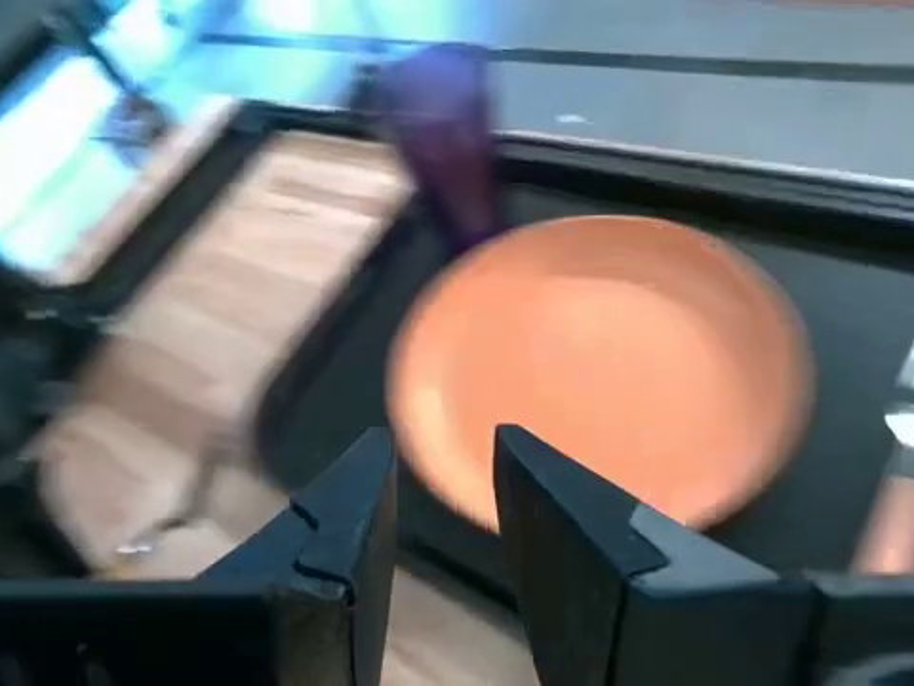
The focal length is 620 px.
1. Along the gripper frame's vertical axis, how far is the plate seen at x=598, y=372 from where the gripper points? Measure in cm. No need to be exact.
11cm down
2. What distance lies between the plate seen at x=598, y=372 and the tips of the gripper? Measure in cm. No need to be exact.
35cm
